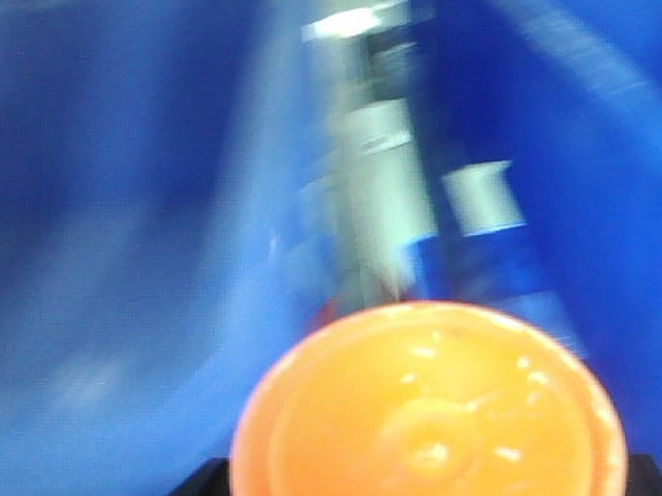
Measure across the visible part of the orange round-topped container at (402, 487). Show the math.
Physical size: about 4.8 cm
Edges: (231, 487), (625, 487)
Size in pixels = 625 - 231 = 394 px
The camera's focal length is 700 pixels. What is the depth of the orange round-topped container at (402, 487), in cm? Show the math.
Depth = focal length * physical size / size in pixels = 700 * 4.8 / 394 = 8.5 cm
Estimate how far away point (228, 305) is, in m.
0.180
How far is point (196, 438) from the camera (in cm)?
14.8
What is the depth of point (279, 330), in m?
0.188
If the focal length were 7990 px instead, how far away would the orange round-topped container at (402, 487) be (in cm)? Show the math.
Depth = focal length * physical size / size in pixels = 7990 * 4.8 / 394 = 97.3 cm
